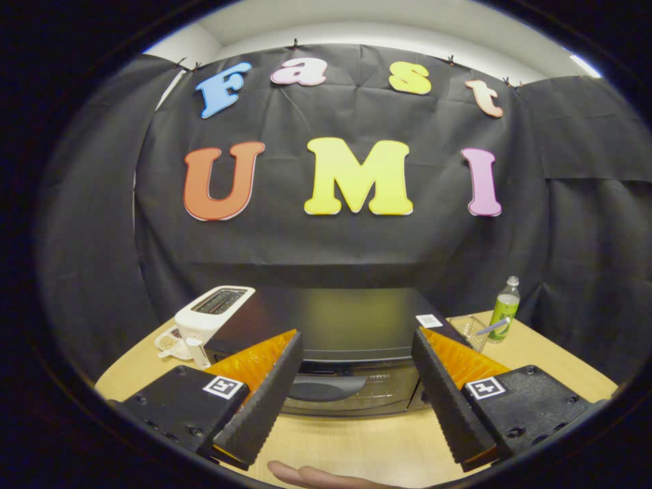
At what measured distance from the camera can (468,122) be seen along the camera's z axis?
654 mm

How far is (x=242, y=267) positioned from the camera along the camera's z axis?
2.249ft

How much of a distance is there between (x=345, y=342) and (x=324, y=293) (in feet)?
0.54

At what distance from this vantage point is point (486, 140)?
642 mm

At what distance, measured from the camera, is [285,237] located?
0.68 m

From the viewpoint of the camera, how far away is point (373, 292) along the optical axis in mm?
394

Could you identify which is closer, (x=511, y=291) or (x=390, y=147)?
(x=511, y=291)

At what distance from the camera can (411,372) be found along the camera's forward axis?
0.20 metres

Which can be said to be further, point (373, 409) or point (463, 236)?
point (463, 236)

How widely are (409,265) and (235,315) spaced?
1.786 feet

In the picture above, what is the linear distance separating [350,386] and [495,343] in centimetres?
43.2

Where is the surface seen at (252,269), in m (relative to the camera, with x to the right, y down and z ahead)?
(-0.238, 0.090, 0.684)

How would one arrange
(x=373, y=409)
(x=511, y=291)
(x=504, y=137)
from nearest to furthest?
(x=373, y=409) → (x=511, y=291) → (x=504, y=137)

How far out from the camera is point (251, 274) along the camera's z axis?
0.69m

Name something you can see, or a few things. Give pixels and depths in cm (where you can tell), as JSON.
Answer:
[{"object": "toaster oven", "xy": [354, 326], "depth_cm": 27.5}, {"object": "wooden table", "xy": [354, 441]}]

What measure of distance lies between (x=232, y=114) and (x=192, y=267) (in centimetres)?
67.9

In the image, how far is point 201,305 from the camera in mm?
403

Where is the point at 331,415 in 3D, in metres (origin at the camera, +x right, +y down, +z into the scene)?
(-0.006, 0.297, 0.242)
